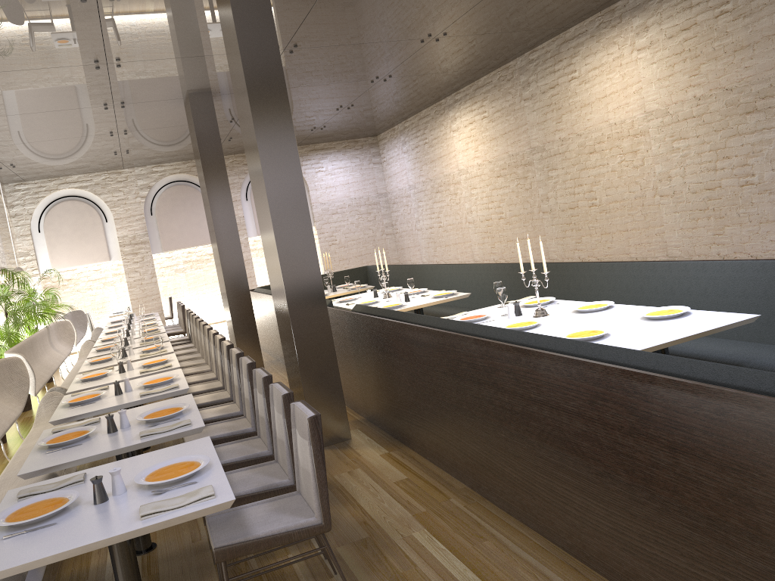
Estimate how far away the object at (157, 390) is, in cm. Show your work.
Edge pixels: (139, 395), (179, 385)
Physical span ≈ 29.8 cm
Apparent span = √((179 − 139)² + (395 − 385)²) = 41 px
Focal length ≈ 670 px
Distance = focal length × physical span / apparent span = 670 × 29.8 / 41 = 487.0 cm
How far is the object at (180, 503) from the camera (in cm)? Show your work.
Edge pixels: (139, 512), (214, 490)
Physical span ≈ 30.0 cm
Apparent span = √((214 − 139)² + (512 − 490)²) = 78 px
Distance = focal length × physical span / apparent span = 670 × 30.0 / 78 = 257.7 cm
